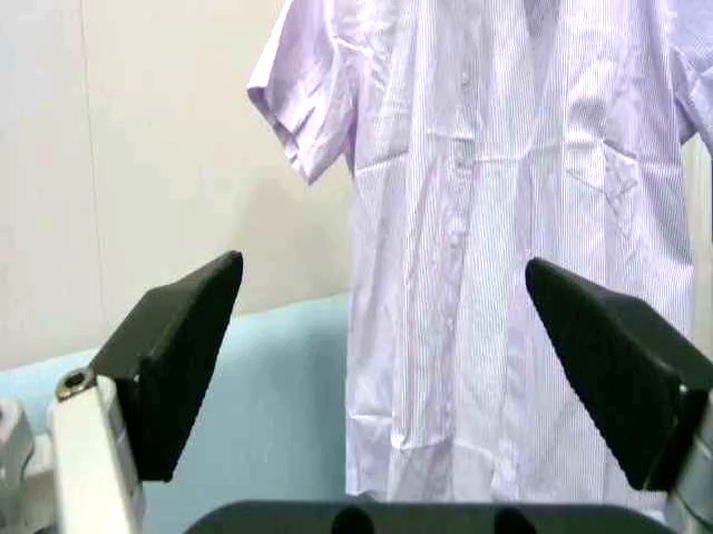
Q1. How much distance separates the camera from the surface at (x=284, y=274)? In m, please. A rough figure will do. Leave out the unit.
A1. 0.78

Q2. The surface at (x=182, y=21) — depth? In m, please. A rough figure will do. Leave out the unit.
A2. 0.63

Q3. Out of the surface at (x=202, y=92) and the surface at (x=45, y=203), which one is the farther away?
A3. surface at (x=202, y=92)

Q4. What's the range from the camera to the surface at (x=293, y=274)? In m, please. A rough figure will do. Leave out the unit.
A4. 0.79

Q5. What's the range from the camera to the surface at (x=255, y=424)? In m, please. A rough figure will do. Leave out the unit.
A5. 0.62

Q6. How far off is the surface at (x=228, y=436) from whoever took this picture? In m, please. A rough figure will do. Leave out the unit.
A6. 0.59

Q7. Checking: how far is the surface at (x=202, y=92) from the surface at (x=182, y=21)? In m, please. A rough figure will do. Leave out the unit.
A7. 0.09

